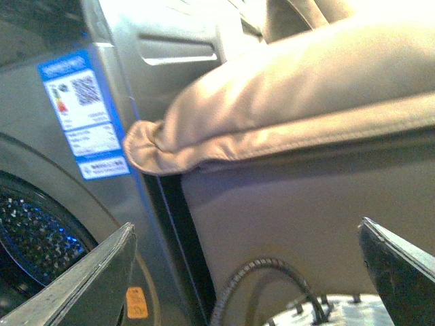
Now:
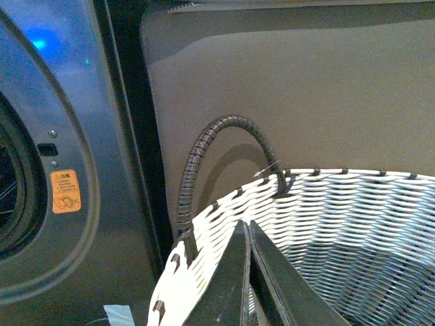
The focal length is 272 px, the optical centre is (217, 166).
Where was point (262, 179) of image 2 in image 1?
[295, 310]
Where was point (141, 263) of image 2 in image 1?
out of view
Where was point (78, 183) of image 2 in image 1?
[144, 297]
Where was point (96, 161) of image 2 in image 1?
[156, 283]
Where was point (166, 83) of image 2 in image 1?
[205, 222]
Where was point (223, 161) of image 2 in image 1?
[263, 282]
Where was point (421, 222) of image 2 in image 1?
out of view
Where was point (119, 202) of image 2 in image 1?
[176, 314]
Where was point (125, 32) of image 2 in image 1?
[170, 187]
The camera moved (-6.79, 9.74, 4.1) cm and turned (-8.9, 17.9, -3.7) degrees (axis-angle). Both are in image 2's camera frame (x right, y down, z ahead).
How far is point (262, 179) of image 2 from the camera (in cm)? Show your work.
Match in image 1: (295, 310)
Lens distortion: small
Corrected for the turn = (295, 310) rotated by (8.9, -17.9, 3.7) degrees = (199, 257)
Parallax in y = 257 − 179 = 78 px
Pixels from centre = 257 − 166 = 91 px
Depth = (focal length × move down − pixels from centre × move ahead) / parallax = (272 × 9.74 − 91 × 4.1) / 78 = (2649.28 − 373.1) / 78 = 2276.18 / 78 = 29.2 cm
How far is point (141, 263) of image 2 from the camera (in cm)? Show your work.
Match in image 1: out of view, so can't triangulate
Depth ≈ 36.7 cm
